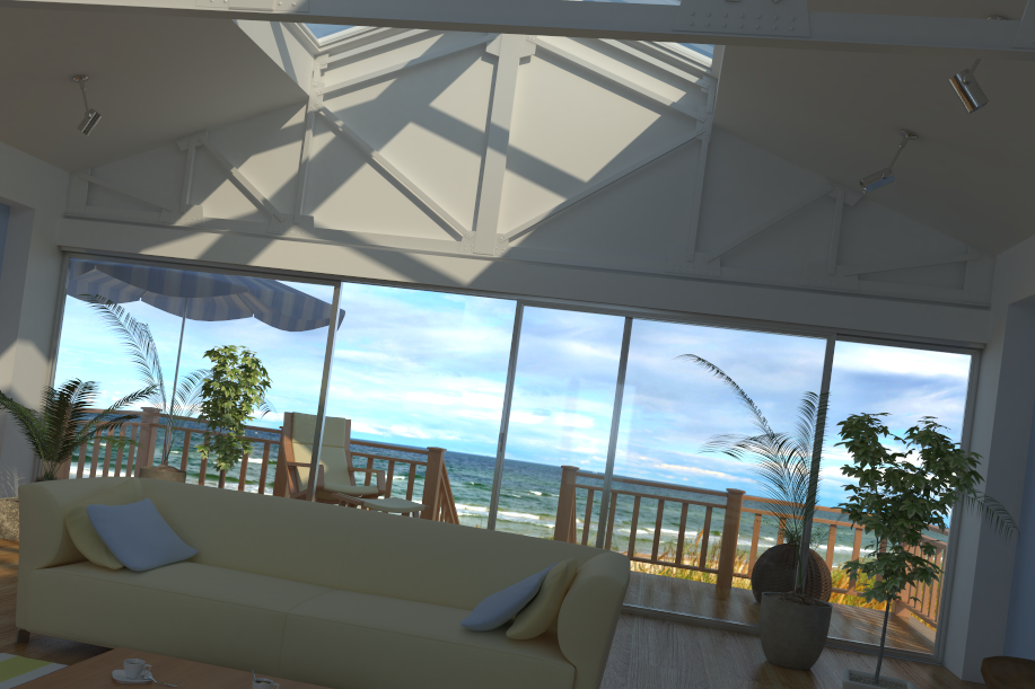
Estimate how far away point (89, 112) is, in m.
6.04
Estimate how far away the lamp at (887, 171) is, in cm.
517.7
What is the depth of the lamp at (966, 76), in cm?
379.6
